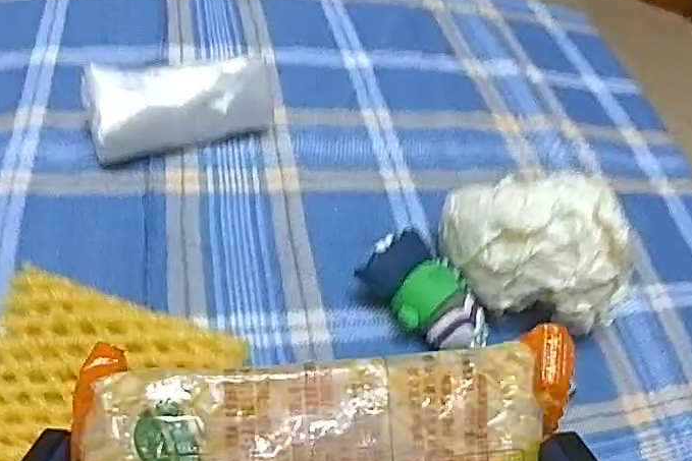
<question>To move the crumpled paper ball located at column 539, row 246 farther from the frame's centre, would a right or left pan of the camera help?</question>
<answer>Left.</answer>
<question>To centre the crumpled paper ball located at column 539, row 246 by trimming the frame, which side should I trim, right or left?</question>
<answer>Left.</answer>
